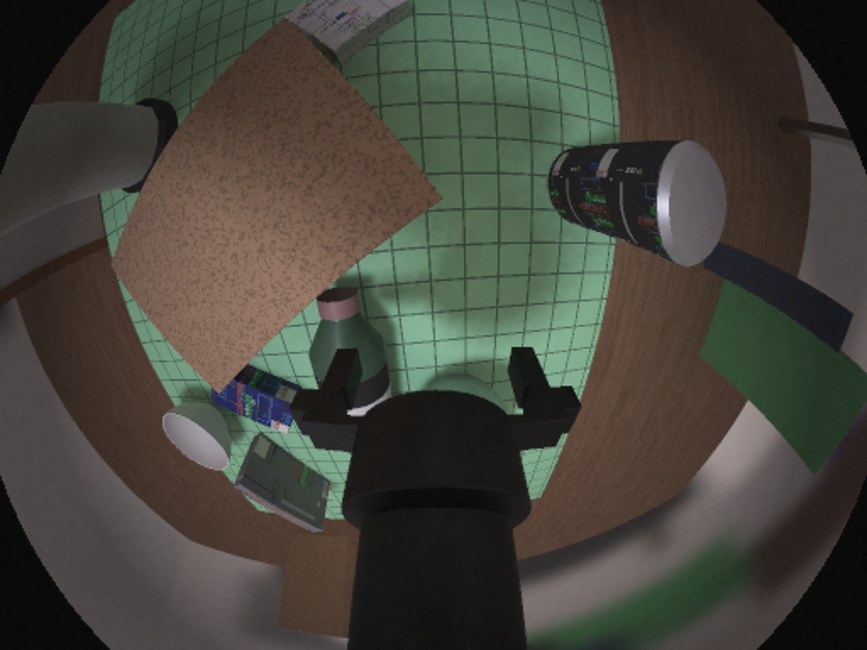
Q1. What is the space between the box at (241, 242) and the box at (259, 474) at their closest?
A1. 4.5 in.

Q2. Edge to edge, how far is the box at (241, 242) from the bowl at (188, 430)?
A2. 3.3 in.

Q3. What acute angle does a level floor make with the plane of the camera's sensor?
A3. 28 degrees.

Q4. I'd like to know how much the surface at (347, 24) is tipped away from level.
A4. 1 degree.

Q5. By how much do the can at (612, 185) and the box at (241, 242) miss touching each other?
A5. 3.5 in.

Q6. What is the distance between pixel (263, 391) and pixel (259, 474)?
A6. 4.5 in.

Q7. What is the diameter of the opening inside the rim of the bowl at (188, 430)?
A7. 3.7 in.

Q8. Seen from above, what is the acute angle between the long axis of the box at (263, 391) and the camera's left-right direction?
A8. 27 degrees.

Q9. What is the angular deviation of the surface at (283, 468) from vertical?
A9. 0 degrees.

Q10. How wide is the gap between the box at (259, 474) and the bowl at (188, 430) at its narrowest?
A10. 0.6 in.

